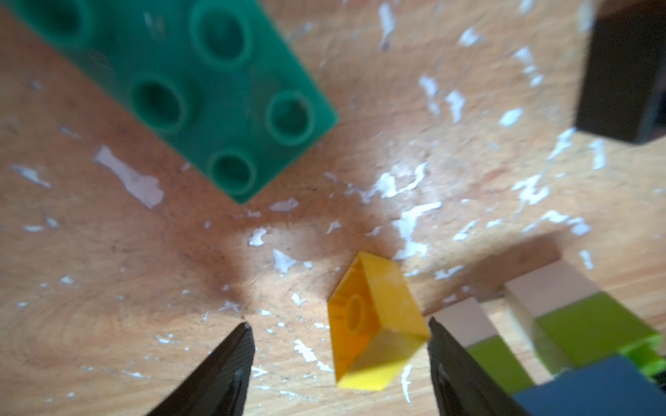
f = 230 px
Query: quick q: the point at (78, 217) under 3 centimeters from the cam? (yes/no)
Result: No.
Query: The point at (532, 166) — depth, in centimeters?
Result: It's about 8.9 centimeters away.
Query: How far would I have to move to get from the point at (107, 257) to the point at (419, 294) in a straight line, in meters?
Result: Close to 0.126 meters.
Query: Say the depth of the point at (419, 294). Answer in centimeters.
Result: It's roughly 11.4 centimeters from the lens.
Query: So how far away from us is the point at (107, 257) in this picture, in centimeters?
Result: It's roughly 7.9 centimeters from the lens.
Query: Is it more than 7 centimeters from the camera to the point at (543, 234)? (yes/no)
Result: Yes.
